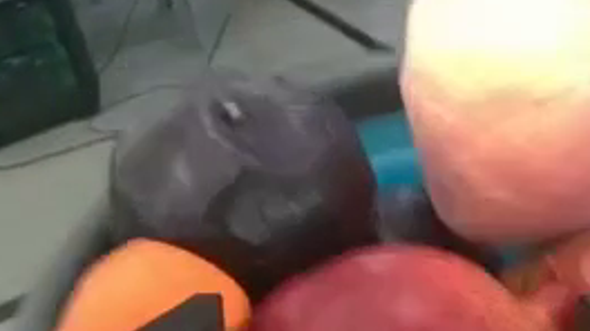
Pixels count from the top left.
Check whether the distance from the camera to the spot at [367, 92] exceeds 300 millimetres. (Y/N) N
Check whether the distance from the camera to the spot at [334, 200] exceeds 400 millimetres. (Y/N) N
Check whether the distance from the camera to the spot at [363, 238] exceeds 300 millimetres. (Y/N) N
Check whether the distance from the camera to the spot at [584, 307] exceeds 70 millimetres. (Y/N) Y
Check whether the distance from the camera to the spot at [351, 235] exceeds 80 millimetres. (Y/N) Y
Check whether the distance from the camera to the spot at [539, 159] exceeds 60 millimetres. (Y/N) Y
